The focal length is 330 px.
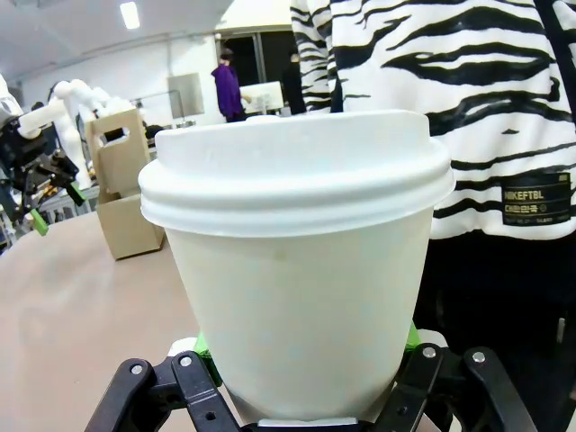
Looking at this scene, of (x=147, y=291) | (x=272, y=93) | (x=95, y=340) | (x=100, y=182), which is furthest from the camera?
(x=272, y=93)

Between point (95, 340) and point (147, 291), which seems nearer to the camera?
point (95, 340)

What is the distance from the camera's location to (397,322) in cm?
8.1

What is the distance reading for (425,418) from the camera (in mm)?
175

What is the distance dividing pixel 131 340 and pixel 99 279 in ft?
0.59

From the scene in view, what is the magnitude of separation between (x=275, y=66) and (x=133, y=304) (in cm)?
649.4

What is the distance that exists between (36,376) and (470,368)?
0.37 meters

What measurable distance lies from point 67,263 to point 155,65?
237.62 inches

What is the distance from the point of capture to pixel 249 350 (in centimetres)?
7.8

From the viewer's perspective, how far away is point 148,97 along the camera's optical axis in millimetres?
5395

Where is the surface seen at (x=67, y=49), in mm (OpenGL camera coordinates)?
(-3568, 2856, -3883)

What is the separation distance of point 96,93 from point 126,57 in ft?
12.79

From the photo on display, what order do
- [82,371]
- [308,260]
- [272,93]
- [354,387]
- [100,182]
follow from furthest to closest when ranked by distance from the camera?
[272,93] → [100,182] → [82,371] → [354,387] → [308,260]

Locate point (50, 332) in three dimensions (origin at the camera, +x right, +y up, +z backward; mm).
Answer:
(-287, -130, -307)

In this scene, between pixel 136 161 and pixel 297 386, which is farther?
pixel 136 161

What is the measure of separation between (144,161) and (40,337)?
1.104 feet

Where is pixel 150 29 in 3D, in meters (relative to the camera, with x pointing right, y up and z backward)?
(-2.291, 3.272, -4.445)

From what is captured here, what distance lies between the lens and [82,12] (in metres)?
2.62

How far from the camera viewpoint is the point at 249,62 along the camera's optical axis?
19.217ft

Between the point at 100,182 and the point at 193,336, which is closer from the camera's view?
the point at 193,336

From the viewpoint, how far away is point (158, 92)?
5445 millimetres

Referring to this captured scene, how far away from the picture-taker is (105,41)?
4298 millimetres

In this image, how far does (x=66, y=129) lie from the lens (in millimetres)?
1717
